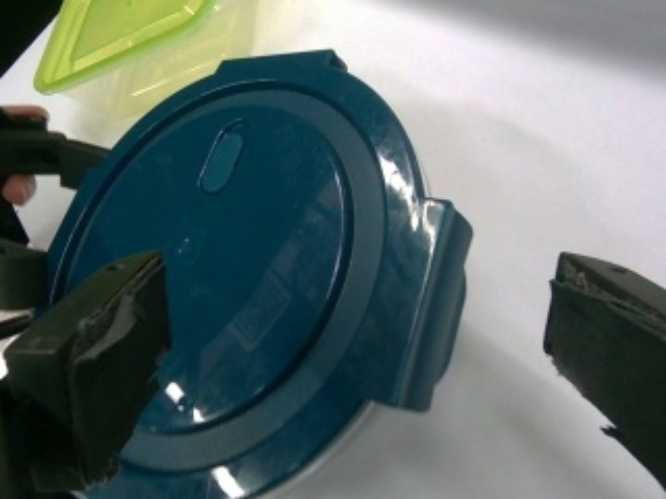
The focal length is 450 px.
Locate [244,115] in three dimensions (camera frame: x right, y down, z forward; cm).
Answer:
(-3.0, -4.5, 15.2)

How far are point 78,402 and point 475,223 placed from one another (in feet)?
0.502

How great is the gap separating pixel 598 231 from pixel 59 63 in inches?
12.56

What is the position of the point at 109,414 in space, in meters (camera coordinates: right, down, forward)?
(-0.033, 0.025, 0.066)

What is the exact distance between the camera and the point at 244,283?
0.126 meters

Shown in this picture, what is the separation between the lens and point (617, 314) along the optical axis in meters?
0.073

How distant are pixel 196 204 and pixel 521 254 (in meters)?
0.116

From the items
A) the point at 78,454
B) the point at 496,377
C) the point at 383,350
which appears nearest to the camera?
the point at 78,454

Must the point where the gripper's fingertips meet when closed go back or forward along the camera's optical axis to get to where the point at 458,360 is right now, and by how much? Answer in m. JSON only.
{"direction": "forward", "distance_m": 0.050}

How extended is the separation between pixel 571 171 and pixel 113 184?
6.84 inches

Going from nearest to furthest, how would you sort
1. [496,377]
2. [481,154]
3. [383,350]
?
[383,350], [496,377], [481,154]

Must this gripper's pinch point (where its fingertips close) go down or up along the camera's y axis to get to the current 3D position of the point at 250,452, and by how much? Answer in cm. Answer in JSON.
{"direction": "down", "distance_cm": 4.2}

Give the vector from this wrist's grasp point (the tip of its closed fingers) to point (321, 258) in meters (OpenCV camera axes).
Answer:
(-0.008, -0.004, 0.005)

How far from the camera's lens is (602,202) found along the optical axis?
0.533 feet

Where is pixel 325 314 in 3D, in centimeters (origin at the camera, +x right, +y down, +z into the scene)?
(-0.2, 1.6, 11.2)

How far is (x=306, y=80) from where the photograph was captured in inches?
5.74

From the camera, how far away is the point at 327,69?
14.5 cm

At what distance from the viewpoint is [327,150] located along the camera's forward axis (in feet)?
0.427

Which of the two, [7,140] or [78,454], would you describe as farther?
[7,140]

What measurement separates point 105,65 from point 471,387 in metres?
0.256

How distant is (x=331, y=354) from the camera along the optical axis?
108 millimetres

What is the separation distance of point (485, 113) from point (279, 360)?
0.143m

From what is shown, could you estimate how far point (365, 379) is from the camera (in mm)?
102

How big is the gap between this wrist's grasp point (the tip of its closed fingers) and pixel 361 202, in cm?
2.0

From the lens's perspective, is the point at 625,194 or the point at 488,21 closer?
the point at 625,194

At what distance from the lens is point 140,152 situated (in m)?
0.172

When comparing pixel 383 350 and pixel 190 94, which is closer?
pixel 383 350
